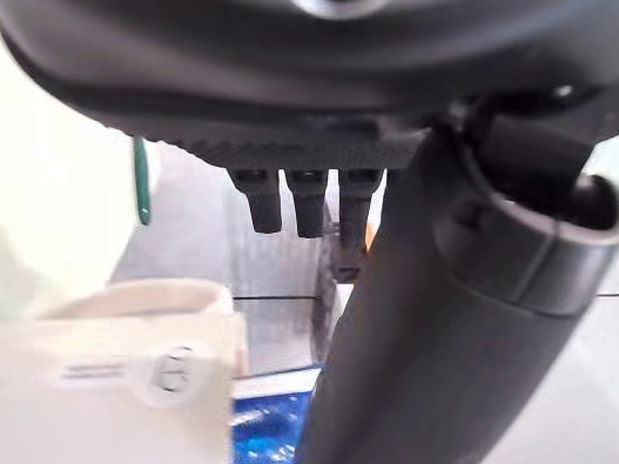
The distance from the camera to the spot at pixel (105, 439) is 7.7 centimetres.
Of the spot at pixel (389, 232) and the spot at pixel (613, 73), the one farther from the camera is the spot at pixel (389, 232).
Out of the spot at pixel (564, 330) and the spot at pixel (155, 416), closest to the camera is the spot at pixel (564, 330).
The depth of the spot at pixel (500, 392) is 5.7 centimetres.
The spot at pixel (166, 380) is at a depth of 8.7 centimetres.
Going straight from the spot at pixel (105, 439) to the spot at pixel (155, 416) covers 1.0 centimetres.
